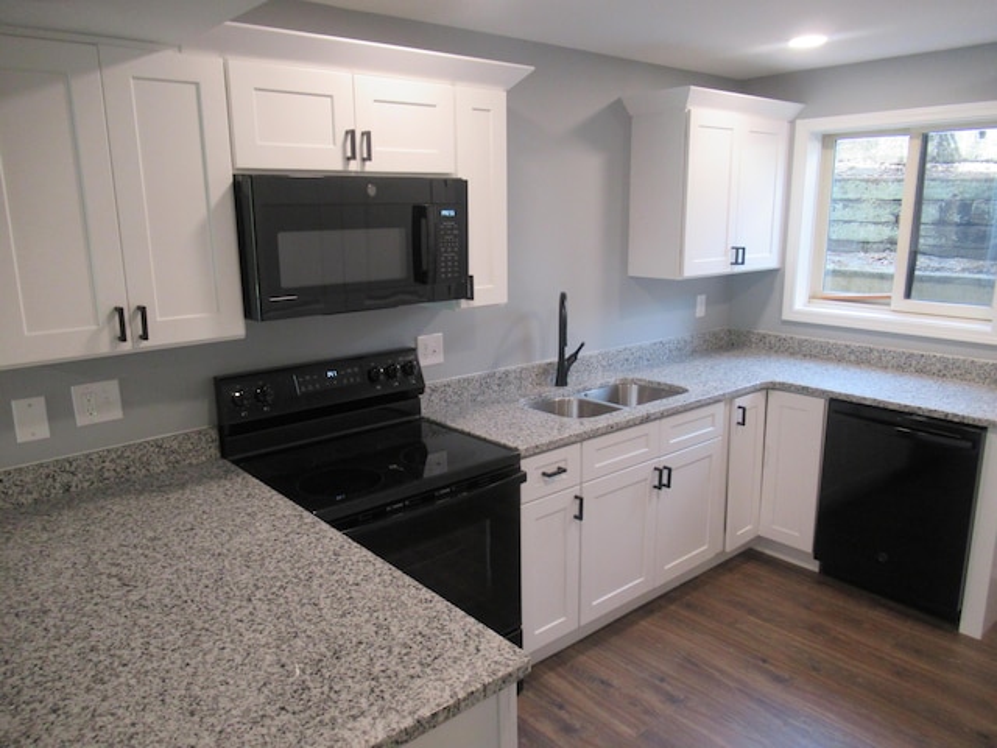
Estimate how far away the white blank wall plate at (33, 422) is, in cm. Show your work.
Edges: (27, 397), (33, 441)
True size ≈ 11.7 cm
Size in the image = √((33 - 27)² + (441 - 397)²) = 44 px
Focal length ≈ 710 px
Distance = focal length × true size / size in the image = 710 × 11.7 / 44 = 188.8 cm
